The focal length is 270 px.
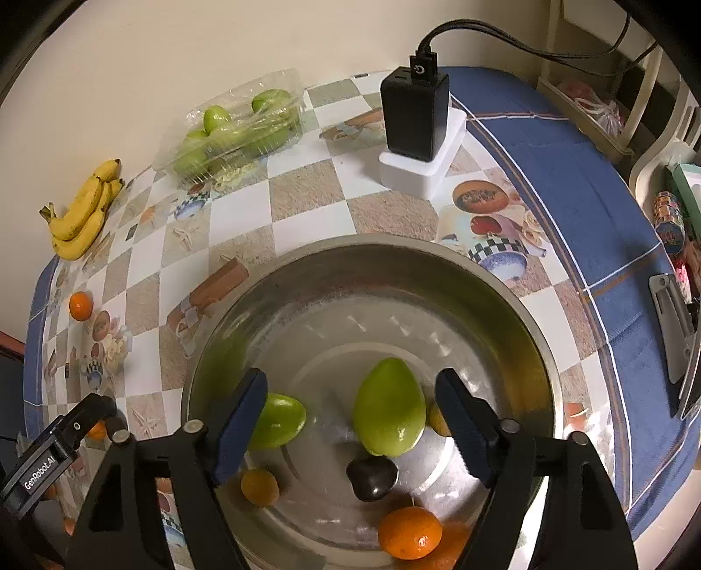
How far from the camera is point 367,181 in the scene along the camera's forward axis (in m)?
0.22

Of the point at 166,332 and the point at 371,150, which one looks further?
the point at 371,150

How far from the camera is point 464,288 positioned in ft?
0.49

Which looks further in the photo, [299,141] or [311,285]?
[299,141]

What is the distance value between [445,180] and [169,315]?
27.9 centimetres

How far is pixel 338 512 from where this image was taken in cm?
13.7

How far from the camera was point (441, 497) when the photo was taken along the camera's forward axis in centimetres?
13.1

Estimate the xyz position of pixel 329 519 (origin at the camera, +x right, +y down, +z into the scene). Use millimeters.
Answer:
(-13, 145, 136)

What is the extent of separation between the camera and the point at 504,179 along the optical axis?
0.20m

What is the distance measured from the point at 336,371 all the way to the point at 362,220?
117mm

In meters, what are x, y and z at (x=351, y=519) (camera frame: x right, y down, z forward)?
(0.001, 0.144, 0.134)

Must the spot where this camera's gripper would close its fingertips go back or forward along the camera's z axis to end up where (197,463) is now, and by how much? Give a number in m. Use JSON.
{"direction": "back", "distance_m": 0.077}

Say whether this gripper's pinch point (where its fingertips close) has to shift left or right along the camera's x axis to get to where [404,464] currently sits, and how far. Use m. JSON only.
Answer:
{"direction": "right", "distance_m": 0.033}

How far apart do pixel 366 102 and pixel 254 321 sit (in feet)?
0.95

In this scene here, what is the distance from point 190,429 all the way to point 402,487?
135 mm

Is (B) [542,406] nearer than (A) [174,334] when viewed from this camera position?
Yes

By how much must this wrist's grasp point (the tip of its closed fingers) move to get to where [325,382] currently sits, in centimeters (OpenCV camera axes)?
(-1.7, 1.6, 3.9)

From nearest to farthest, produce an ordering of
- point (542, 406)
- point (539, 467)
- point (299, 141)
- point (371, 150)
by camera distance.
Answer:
point (539, 467)
point (542, 406)
point (371, 150)
point (299, 141)

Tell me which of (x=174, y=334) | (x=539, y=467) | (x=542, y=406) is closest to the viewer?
(x=539, y=467)

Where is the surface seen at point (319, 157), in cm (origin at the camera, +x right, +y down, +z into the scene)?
(-3.0, -14.4, 24.1)

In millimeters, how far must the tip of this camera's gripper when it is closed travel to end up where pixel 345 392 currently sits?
42

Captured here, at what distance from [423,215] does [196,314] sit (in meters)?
0.21

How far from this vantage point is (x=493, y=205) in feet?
0.63

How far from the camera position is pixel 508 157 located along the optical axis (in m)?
0.21

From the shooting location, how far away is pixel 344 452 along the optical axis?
5.97 inches

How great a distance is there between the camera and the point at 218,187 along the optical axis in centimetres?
25.4

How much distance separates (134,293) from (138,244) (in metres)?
0.07
